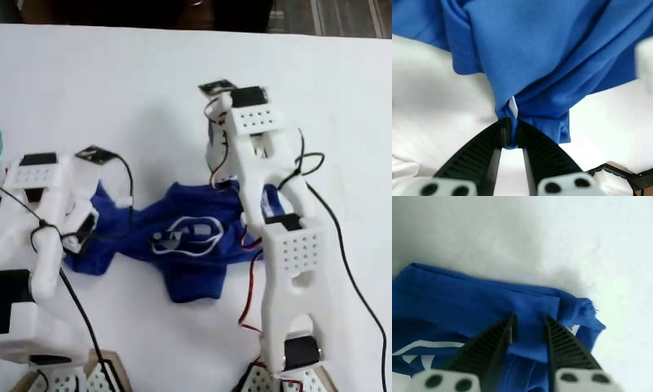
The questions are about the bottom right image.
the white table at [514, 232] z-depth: 117 mm
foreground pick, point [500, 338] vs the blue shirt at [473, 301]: point [500, 338]
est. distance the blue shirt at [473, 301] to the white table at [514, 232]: 57 mm
